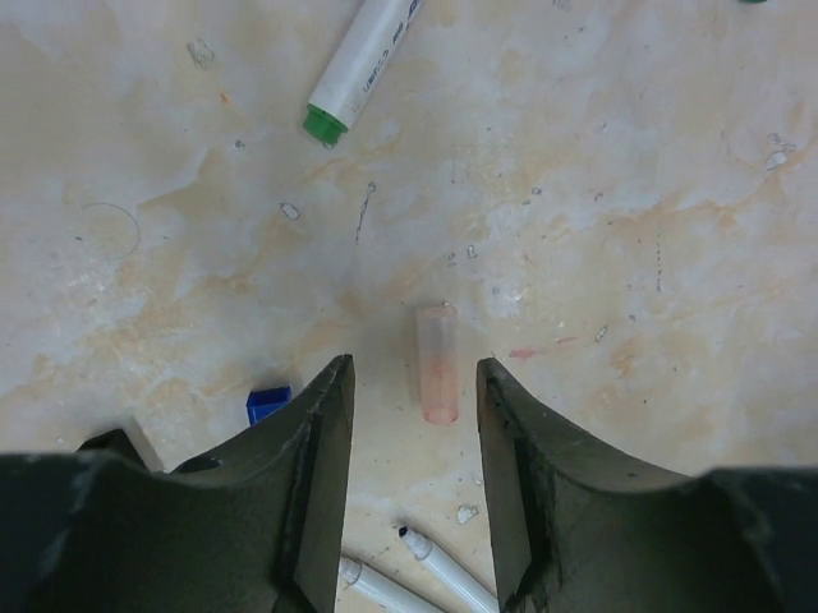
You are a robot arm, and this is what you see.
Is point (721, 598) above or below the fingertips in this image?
Below.

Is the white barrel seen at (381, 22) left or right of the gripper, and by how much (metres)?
Left by 0.011 metres.

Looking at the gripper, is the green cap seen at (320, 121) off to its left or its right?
Left.

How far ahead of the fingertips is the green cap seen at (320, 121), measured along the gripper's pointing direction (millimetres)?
45 millimetres.

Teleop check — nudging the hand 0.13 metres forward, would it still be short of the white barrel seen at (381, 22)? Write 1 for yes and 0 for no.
0

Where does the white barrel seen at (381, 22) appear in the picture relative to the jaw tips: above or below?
Above.

